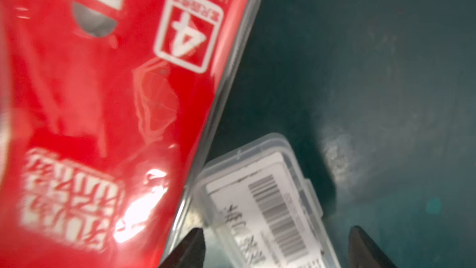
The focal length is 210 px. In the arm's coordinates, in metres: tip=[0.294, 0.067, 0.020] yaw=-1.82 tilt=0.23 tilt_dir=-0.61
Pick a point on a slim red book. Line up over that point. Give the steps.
Slim red book: pixel (93, 98)
Spot straight below the gripper: (267, 244)
Gap right in the picture ≈ -0.064 m
Gap up in the picture ≈ 0.061 m
Picture right, in the arm's axes = (cos(yaw), sin(yaw)) = (cos(-1.82), sin(-1.82)) = (-0.247, -0.969)
Picture up, in the arm's axes = (-sin(yaw), cos(yaw)) = (0.969, -0.247)
Move = gap right × picture right + gap up × picture up = -0.064 × (-0.247, -0.969) + 0.061 × (0.969, -0.247) = (0.075, 0.047) m
New position = tip + move = (0.294, 0.067) + (0.075, 0.047) = (0.369, 0.114) m
Distance to move = √(0.075² + 0.047²) = 0.089 m
Lined up before the move (within 0.02 m)? 0.089 ≥ 0.02, so no
